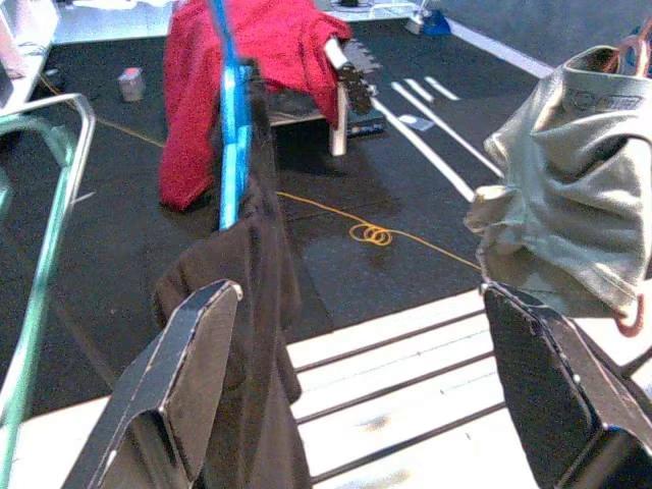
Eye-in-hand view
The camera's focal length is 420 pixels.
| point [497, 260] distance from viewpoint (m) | 0.417 |
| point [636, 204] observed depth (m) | 0.302 |
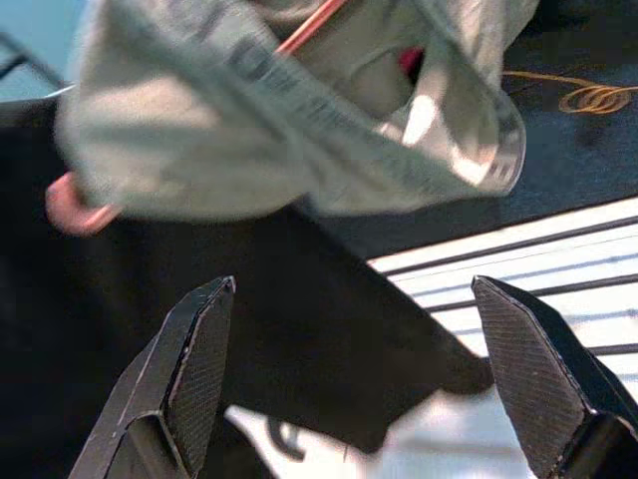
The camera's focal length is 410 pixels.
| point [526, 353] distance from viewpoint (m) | 0.085 |
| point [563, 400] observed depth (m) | 0.071 |
